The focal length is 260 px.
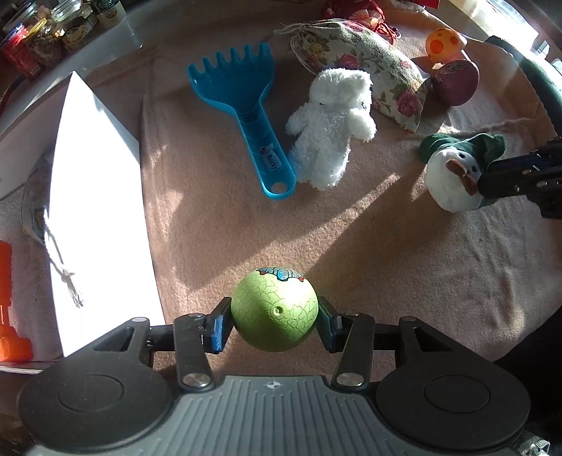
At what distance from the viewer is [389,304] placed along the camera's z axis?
19.1cm

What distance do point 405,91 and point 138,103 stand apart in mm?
285

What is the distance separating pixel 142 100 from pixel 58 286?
244mm

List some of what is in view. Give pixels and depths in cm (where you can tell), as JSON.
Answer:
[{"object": "blue rake", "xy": [253, 116], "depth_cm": 21.8}, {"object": "orange toy", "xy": [8, 309]}, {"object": "white plush bear", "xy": [334, 122], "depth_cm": 18.4}, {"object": "green egg", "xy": [275, 312], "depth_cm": 11.3}, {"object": "white box", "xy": [94, 210], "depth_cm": 13.0}, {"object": "tan blanket", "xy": [403, 280], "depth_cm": 19.4}]

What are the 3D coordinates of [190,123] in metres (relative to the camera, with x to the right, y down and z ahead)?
(-0.084, -0.117, 0.228)

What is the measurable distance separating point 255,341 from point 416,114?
0.239 m

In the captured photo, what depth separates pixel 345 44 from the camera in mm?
185

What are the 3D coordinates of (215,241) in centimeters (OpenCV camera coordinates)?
(-4.8, -0.1, 20.5)

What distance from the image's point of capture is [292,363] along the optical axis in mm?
187

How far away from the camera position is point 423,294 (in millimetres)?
191

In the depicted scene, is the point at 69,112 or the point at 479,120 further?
the point at 479,120

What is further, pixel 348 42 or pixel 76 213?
pixel 348 42

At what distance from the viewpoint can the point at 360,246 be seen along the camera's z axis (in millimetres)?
200

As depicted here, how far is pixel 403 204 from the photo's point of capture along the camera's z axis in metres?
0.204

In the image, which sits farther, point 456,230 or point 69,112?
point 456,230

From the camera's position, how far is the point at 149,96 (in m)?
0.240

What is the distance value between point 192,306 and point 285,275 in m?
0.106

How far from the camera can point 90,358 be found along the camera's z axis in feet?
0.192
